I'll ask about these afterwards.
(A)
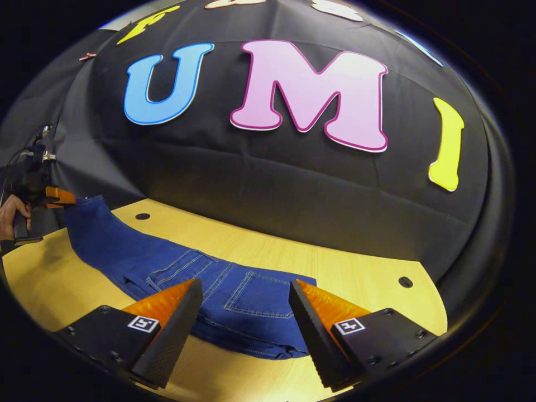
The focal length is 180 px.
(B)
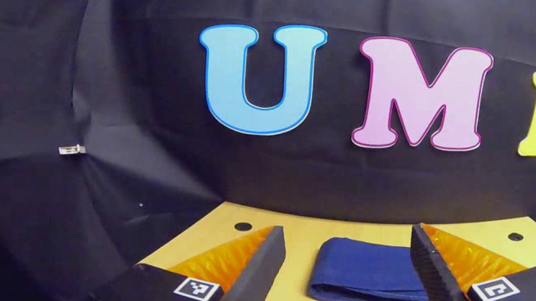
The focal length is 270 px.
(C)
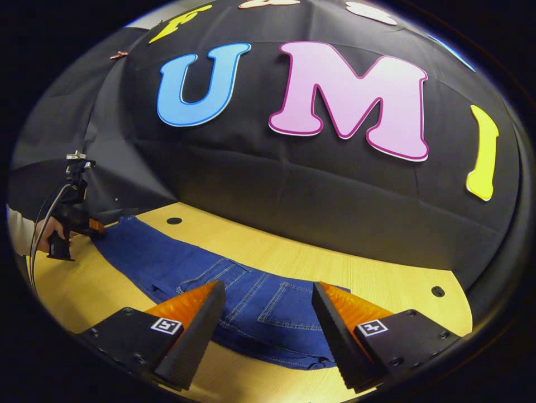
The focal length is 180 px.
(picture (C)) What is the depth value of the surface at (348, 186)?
Seen from the camera, the surface at (348, 186) lies at a depth of 375 millimeters.
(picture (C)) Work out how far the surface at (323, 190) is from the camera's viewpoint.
Looking through the camera, the surface at (323, 190) is about 404 millimeters away.
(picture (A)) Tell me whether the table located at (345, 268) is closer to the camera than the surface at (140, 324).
nope
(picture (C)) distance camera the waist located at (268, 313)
The distance from the camera to the waist located at (268, 313) is 260 millimeters.
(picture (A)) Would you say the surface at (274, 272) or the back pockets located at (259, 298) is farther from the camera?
Of the surface at (274, 272) and the back pockets located at (259, 298), the camera is farther from the surface at (274, 272).
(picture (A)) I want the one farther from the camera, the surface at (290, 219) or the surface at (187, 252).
Between the surface at (290, 219) and the surface at (187, 252), the object deeper in the scene is the surface at (290, 219).
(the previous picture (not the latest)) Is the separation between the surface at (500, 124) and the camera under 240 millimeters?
nope
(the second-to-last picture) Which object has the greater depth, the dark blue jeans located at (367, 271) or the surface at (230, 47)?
As for the dark blue jeans located at (367, 271) and the surface at (230, 47), the farther away is the surface at (230, 47).
